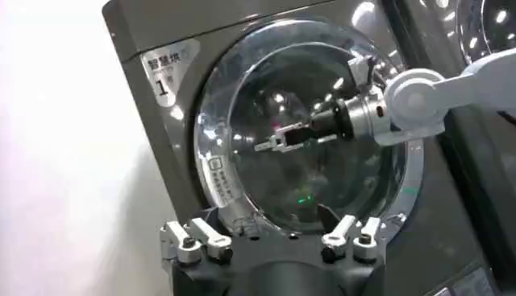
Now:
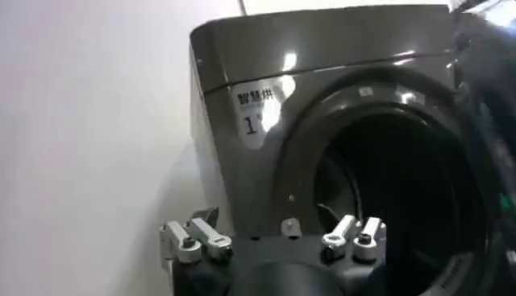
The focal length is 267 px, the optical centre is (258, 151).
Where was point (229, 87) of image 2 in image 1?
[141, 55]
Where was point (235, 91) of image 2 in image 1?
[146, 58]
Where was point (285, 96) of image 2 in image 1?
[191, 57]
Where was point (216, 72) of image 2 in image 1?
[128, 44]
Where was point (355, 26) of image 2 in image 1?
out of view
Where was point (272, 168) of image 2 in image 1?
[185, 120]
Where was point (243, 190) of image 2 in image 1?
[163, 141]
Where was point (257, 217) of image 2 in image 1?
[176, 162]
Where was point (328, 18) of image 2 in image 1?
out of view
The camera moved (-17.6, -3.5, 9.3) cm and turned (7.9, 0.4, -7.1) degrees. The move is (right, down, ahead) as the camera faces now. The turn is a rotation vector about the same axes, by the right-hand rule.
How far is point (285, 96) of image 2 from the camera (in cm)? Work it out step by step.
Same point in image 1: (191, 57)
Lens distortion: small
With the camera's turn undone = (191, 57) rotated by (-7.9, -0.4, 7.1) degrees = (201, 89)
Shift in x = 201 - 285 = -84 px
Pixels from centre = 201 - 258 = -57 px
Depth = (focal length × move right - pixels from centre × move ahead) / shift = (267 × (-17.6) - (-57) × 9.3) / (-84) = (-4699.2 - (-530.1)) / (-84) = -4169.1 / (-84) = 49.6 cm
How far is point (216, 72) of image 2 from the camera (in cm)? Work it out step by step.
Same point in image 1: (128, 44)
Lens distortion: small
With the camera's turn undone = (128, 44) rotated by (-7.9, -0.4, 7.1) degrees = (143, 70)
Shift in x = 143 - 216 = -73 px
Pixels from centre = 143 - 258 = -115 px
Depth = (focal length × move right - pixels from centre × move ahead) / shift = (267 × (-17.6) - (-115) × 9.3) / (-73) = (-4699.2 - (-1069.5)) / (-73) = -3629.7 / (-73) = 49.7 cm
